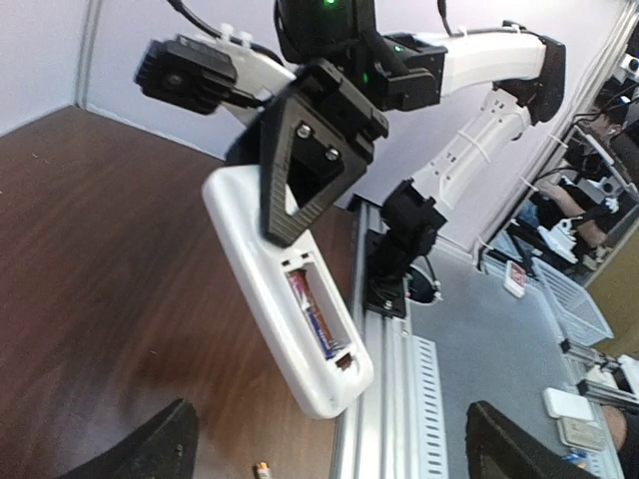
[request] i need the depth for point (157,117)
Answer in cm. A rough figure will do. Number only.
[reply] 64
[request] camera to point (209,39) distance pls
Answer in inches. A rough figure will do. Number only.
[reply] 6
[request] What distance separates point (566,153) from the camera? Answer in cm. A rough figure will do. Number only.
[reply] 57
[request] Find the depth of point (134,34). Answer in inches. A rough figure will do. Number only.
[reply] 21
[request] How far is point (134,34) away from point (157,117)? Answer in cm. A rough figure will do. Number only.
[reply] 20
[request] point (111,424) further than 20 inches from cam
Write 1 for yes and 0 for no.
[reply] 0
